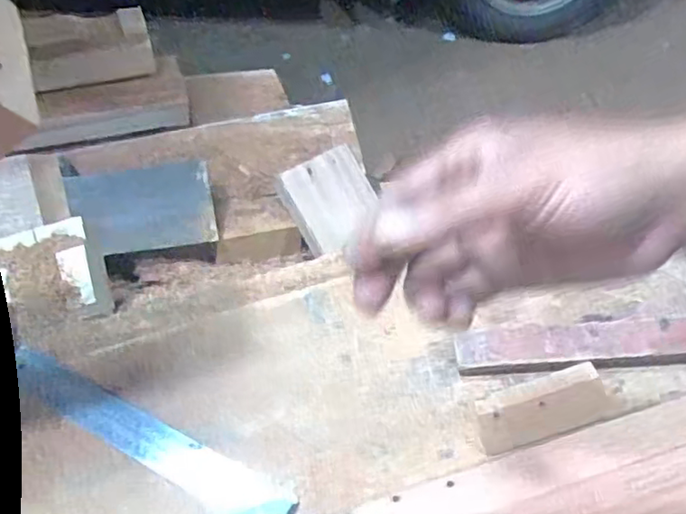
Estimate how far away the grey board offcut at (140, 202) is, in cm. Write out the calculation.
Edges: (70, 211), (211, 192)
Physical size ≈ 16.9 cm
Size in pixels = √((211 - 70)² + (211 - 192)²) = 142 px
Focal length ≈ 660 px
Distance from the camera = focal length · physical size / size in pixels = 660 · 16.9 / 142 = 78.5 cm
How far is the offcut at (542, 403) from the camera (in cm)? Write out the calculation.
Edges: (476, 430), (604, 387)
Physical size ≈ 11.3 cm
Size in pixels = √((604 - 476)² + (430 - 387)²) = 135 px
Distance from the camera = focal length · physical size / size in pixels = 660 · 11.3 / 135 = 55.2 cm
